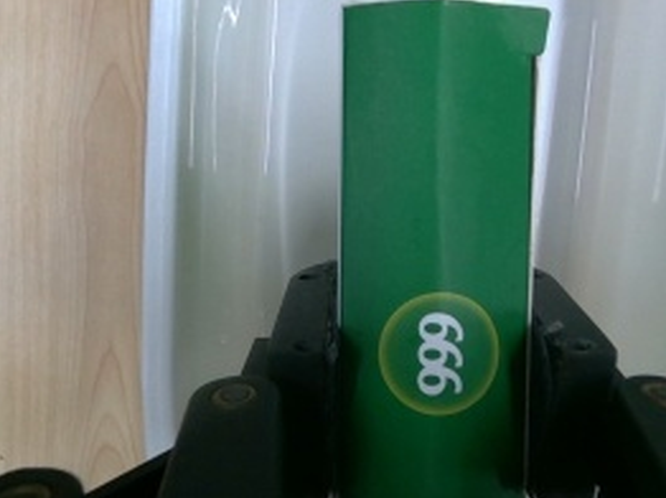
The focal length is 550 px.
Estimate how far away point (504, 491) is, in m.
0.08
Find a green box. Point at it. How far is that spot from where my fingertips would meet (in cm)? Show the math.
Where the fingertips would meet: pixel (416, 311), depth ~ 11.2 cm
Green box: pixel (438, 54), depth ~ 7.9 cm
Forward = object depth - fingertip depth = 7.9 - 11.2 = -3.3 cm
Right of the fingertips ~ 0.1 cm
Down from the fingertips ~ -3.9 cm
Straight-line distance = sqrt(forward**2 + right**2 + down**2) = sqrt((-3.3)**2 + 0.1**2 + (-3.9)**2) = 5.1 cm
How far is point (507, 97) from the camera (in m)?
0.08
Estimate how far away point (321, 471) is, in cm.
8.2
